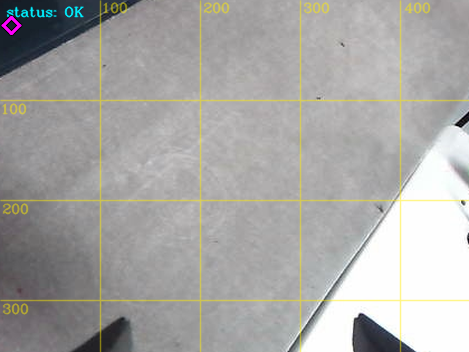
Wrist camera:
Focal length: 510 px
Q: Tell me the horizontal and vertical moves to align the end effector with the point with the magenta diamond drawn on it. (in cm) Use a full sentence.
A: For a straight-on approach to the point with the magenta diamond drawn on it, shift the end effector 15.1 centimeters left and 6.7 centimeters up.
